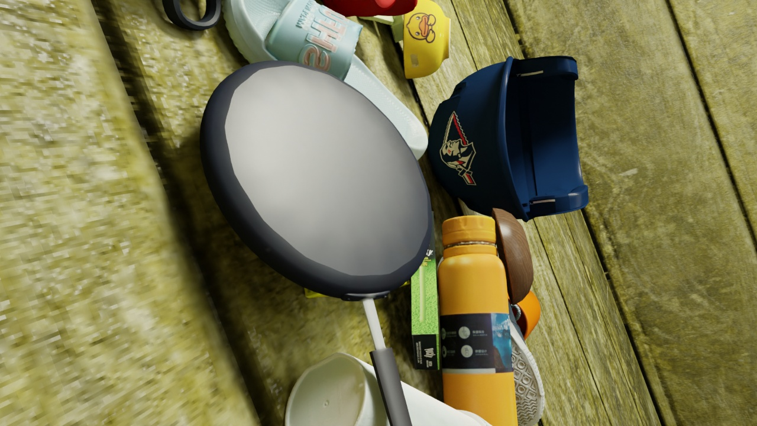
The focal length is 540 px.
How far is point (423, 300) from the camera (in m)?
0.566
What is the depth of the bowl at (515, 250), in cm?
64.3
